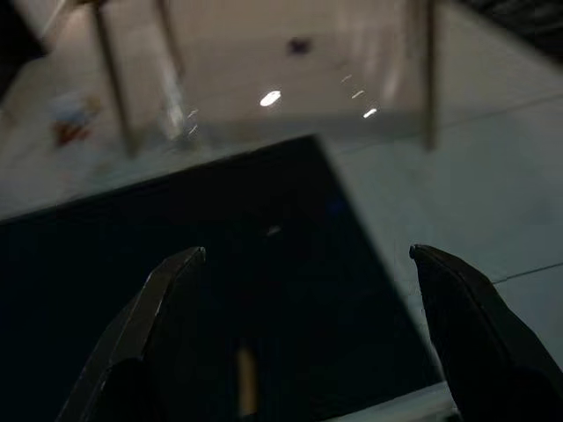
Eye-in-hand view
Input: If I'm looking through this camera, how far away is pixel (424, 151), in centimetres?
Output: That's 107.0 centimetres.
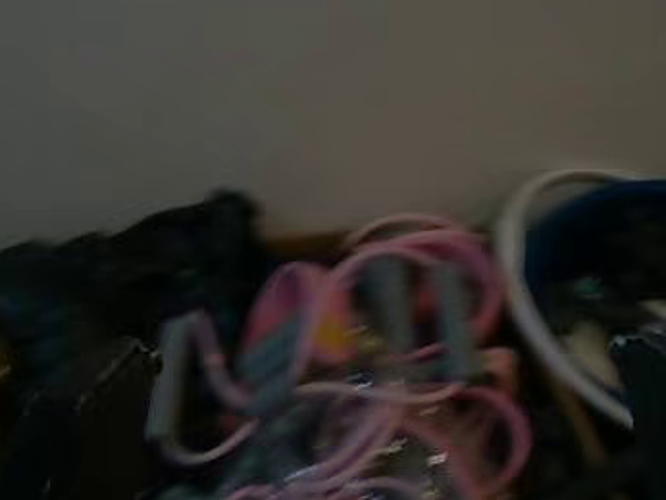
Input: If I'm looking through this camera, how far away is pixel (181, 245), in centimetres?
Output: That's 74.1 centimetres.
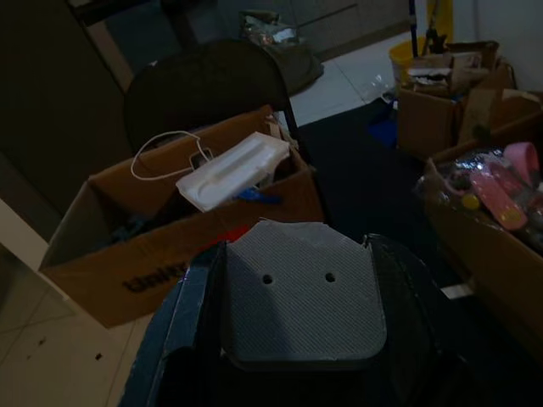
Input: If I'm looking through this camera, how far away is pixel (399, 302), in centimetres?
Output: That's 8.3 centimetres.
